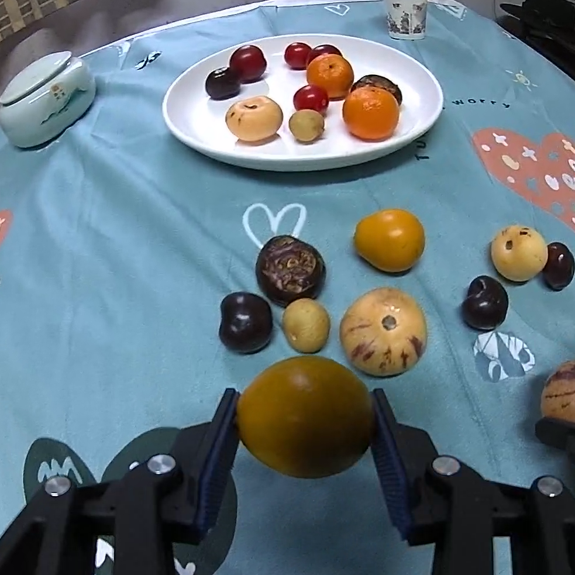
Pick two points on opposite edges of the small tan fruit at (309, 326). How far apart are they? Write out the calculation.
True size ≈ 2.5 cm
Endpoints: (282, 326), (330, 326)
Size in pixels = 330 - 282 = 48 px
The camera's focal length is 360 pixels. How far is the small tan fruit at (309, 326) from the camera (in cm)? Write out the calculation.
Depth = focal length × true size / size in pixels = 360 × 2.5 / 48 = 18.8 cm
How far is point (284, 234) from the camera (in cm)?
21.6
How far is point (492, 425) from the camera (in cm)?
17.1
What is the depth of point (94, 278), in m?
0.22
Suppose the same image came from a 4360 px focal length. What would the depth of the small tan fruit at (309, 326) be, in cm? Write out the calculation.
Depth = focal length × true size / size in pixels = 4360 × 2.5 / 48 = 227.1 cm
